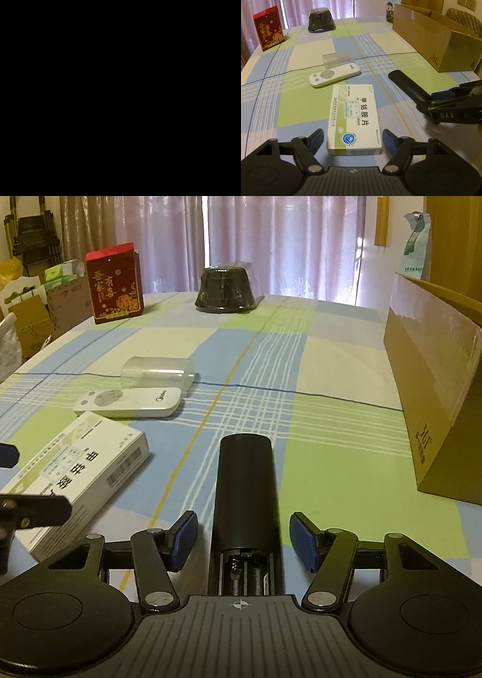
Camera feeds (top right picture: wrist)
nearer item, the white remote @ 335,75 vs the white medicine box @ 354,120	the white medicine box
the dark upturned bowl @ 321,21 farther than the black remote @ 407,87 by	214 mm
foreground pick, the table @ 300,101 vs the red gift box @ 269,28	the table
measured depth of the open cardboard box @ 435,40	290 mm
est. distance the open cardboard box @ 435,40 to the red gift box @ 269,28	565 mm
the point at 341,17 range from camera	1324 mm
more distant of the point at 338,129 / the point at 403,11	the point at 403,11
the point at 358,93 range from camera	215 mm
